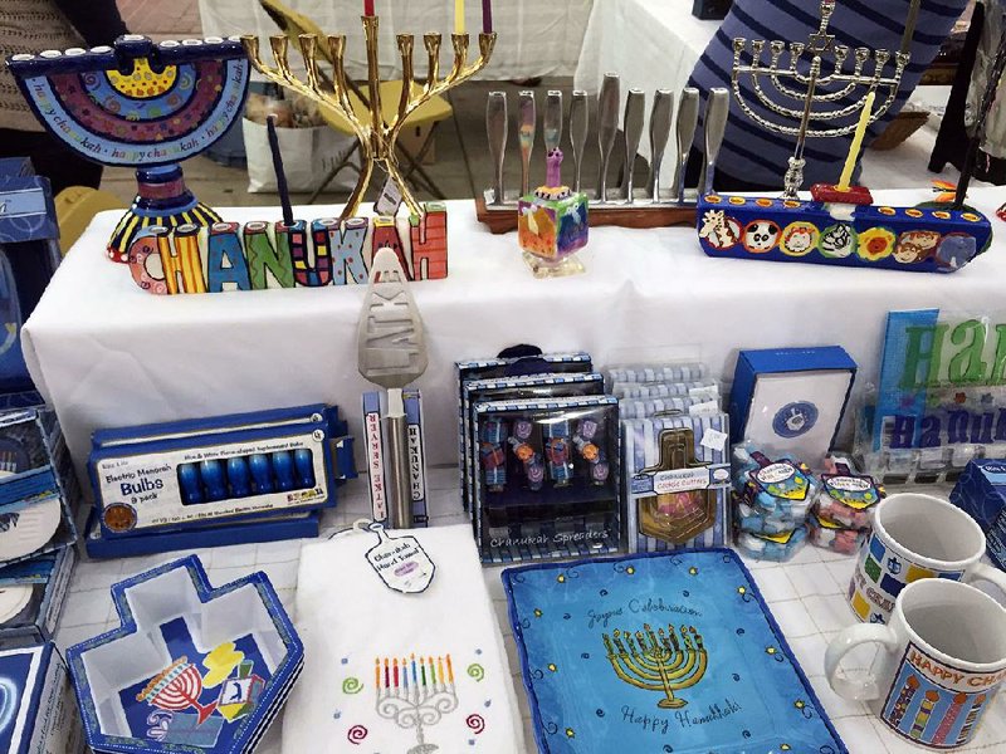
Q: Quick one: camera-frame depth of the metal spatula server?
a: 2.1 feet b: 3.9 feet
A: b
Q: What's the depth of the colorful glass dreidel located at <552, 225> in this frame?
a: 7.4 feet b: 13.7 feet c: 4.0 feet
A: c
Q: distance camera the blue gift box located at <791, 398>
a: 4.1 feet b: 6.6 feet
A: a
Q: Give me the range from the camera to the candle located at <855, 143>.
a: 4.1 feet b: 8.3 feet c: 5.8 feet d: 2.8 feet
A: a
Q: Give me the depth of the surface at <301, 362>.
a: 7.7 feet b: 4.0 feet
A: b
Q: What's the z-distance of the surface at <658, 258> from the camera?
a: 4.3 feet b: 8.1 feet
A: a
